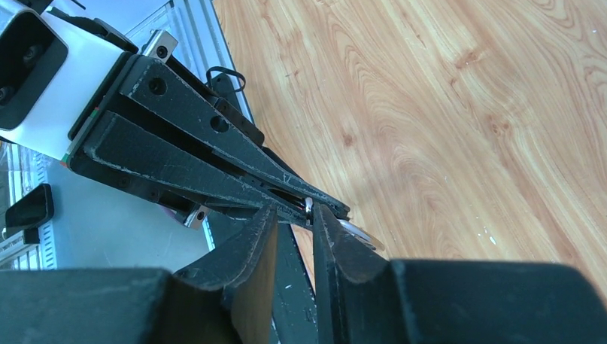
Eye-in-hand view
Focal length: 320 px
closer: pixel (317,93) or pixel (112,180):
pixel (112,180)
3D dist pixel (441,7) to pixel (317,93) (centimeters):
19
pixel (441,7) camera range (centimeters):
41
